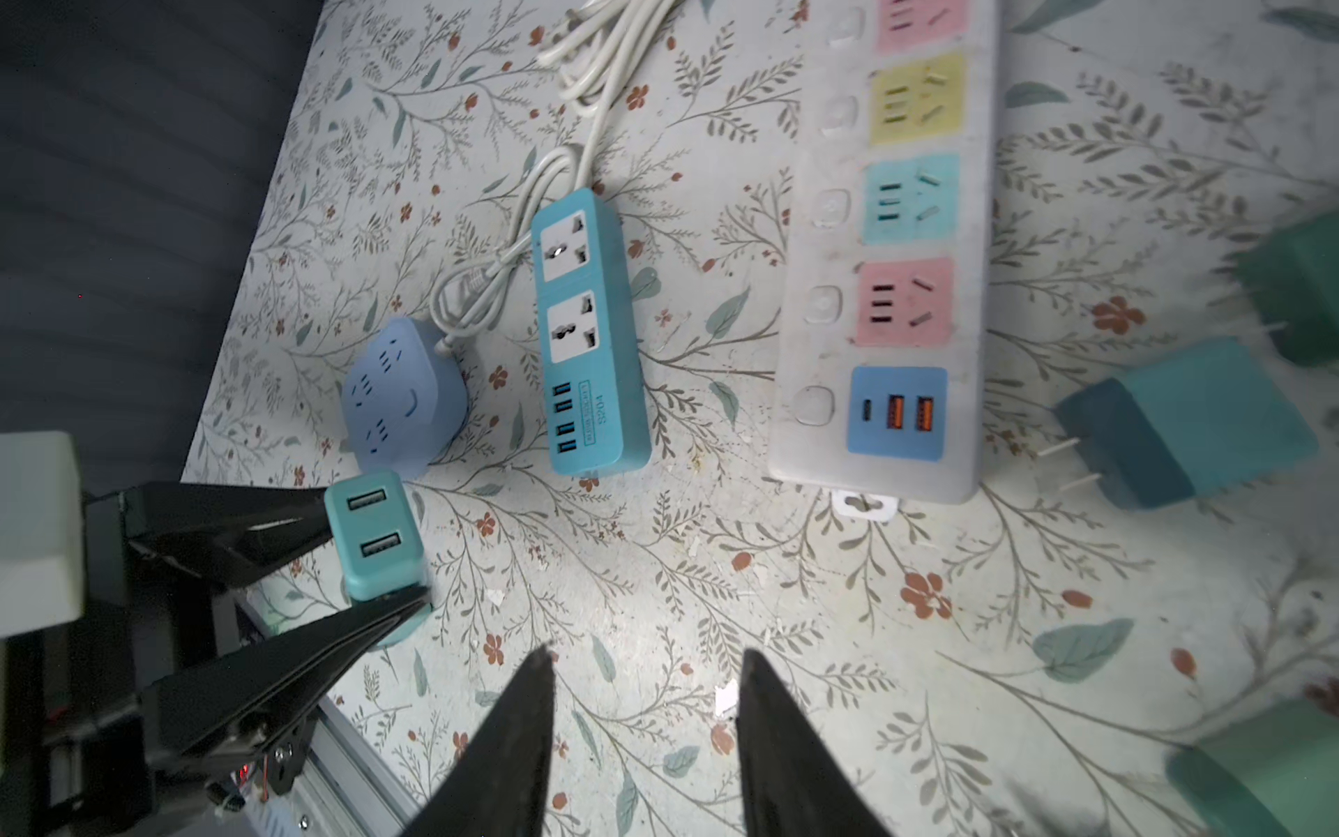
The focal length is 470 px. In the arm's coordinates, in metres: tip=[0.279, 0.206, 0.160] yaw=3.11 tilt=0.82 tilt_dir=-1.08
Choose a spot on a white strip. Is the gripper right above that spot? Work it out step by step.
White strip: at (811, 347)
Where the gripper would land: (789, 584)
Error right in the image ≈ 0.022 m
Error up in the image ≈ 0.098 m
Image right, in the arm's axes = (cos(yaw), sin(yaw)) = (cos(3.11), sin(3.11)) = (-1.000, 0.032)
Image up, in the arm's axes = (-sin(yaw), cos(yaw)) = (-0.032, -1.000)
Move = error right × image right + error up × image up = 0.022 × (-1.000, 0.032) + 0.098 × (-0.032, -1.000) = (-0.025, -0.097) m
Goal = tip + move = (0.279, 0.206) + (-0.025, -0.097) = (0.254, 0.109) m
Length of the move = √((-0.025)² + (-0.097)²) = 0.100 m
Lined up (within 0.02 m)? 0.100 ≥ 0.02, so no
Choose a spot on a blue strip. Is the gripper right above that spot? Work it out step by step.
Blue strip: at (590, 340)
Where the gripper would land: (789, 584)
Error right in the image ≈ -0.096 m
Error up in the image ≈ 0.121 m
Image right, in the arm's axes = (cos(yaw), sin(yaw)) = (cos(3.11), sin(3.11)) = (-1.000, 0.032)
Image up, in the arm's axes = (-sin(yaw), cos(yaw)) = (-0.032, -1.000)
Move = error right × image right + error up × image up = -0.096 × (-1.000, 0.032) + 0.121 × (-0.032, -1.000) = (0.092, -0.124) m
Goal = tip + move = (0.279, 0.206) + (0.092, -0.124) = (0.371, 0.082) m
Length of the move = √(0.092² + (-0.124)²) = 0.154 m
Lined up (within 0.02 m)? 0.154 ≥ 0.02, so no
